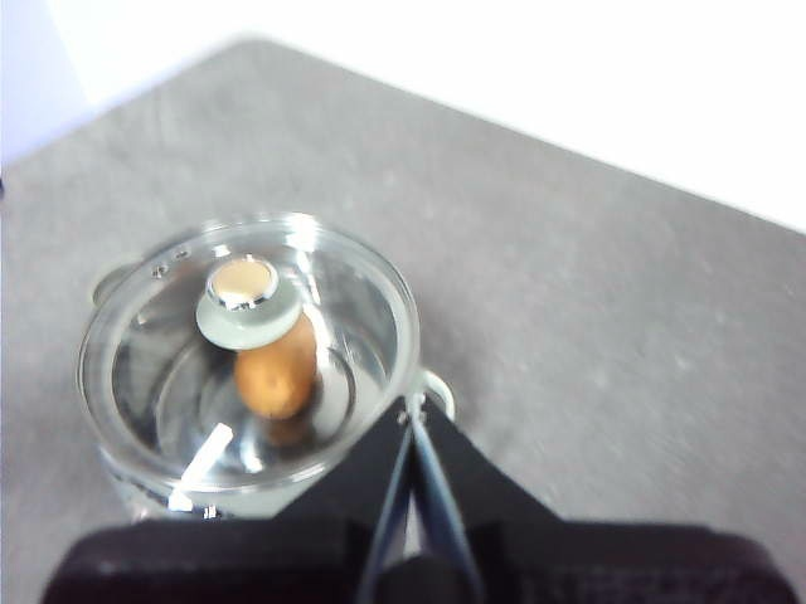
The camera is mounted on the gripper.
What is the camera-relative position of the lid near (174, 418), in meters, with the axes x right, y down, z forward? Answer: (-0.197, 0.098, 0.471)
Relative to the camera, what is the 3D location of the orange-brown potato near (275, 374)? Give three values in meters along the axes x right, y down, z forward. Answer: (-0.105, 0.057, 0.433)
